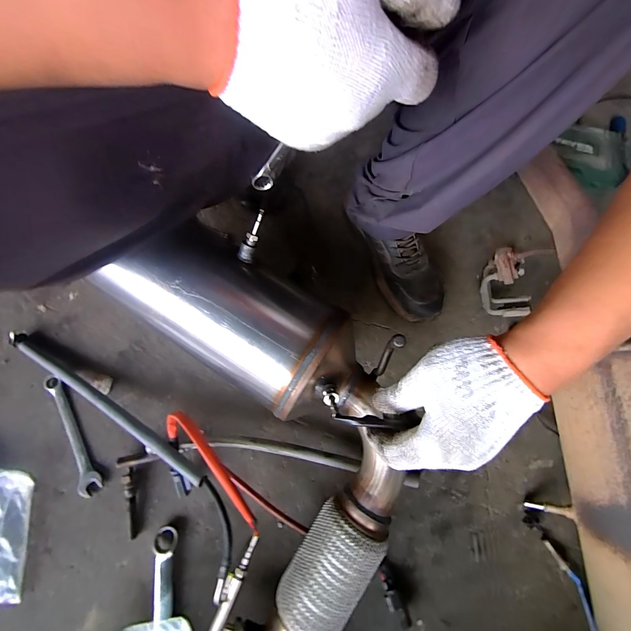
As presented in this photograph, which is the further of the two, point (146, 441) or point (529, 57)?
point (146, 441)

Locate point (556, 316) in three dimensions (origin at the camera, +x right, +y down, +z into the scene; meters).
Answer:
(0.162, 0.001, 0.202)

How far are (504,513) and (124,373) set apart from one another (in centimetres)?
61.3

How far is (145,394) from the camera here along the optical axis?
1.538ft

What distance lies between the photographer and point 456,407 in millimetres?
220

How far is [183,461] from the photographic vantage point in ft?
1.25

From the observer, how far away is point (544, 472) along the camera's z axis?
0.46 meters

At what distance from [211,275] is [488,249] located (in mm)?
519

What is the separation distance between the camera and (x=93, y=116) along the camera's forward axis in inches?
7.74

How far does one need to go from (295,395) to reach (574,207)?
1.646 ft

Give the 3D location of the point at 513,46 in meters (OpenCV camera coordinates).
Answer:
(0.126, -0.171, 0.191)

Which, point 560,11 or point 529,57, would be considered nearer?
point 560,11

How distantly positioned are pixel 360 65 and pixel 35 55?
6.04 inches

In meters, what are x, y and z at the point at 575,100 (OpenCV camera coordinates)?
(0.182, -0.150, 0.210)

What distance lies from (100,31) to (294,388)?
0.27 meters

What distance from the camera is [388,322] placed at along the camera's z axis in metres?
0.52

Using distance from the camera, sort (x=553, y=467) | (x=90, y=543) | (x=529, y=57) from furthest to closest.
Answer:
(x=553, y=467) > (x=90, y=543) > (x=529, y=57)

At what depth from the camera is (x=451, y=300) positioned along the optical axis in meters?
0.54

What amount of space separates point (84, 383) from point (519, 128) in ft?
2.01

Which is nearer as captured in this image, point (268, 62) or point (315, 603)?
point (268, 62)

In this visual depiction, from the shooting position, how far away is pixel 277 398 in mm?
320

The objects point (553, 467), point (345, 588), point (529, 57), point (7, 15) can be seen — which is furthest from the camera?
point (553, 467)

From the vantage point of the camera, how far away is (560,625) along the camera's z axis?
0.40m
